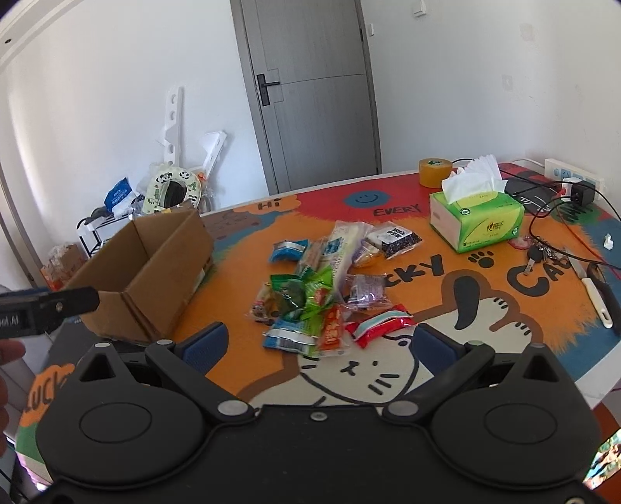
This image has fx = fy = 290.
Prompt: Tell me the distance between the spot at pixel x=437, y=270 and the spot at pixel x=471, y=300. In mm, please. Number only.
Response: 70

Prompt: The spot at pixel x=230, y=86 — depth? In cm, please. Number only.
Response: 164.3

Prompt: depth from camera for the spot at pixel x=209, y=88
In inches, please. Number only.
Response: 63.7

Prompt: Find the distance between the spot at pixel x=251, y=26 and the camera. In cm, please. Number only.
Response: 143.8

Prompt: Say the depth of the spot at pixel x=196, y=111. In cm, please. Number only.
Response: 168.1

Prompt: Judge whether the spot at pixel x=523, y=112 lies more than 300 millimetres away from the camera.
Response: Yes.

